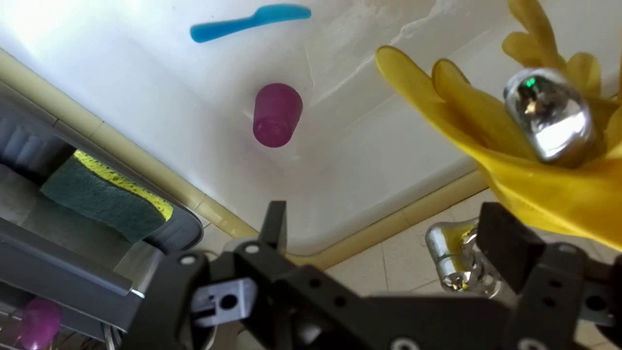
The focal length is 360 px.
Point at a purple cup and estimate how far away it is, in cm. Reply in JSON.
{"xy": [277, 114], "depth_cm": 50.9}
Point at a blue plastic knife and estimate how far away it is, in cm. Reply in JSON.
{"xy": [250, 22], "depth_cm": 50.1}
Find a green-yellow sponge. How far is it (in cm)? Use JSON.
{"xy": [107, 194], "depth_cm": 37.8}
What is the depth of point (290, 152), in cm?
62.4
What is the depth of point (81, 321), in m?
0.385
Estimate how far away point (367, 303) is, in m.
0.085
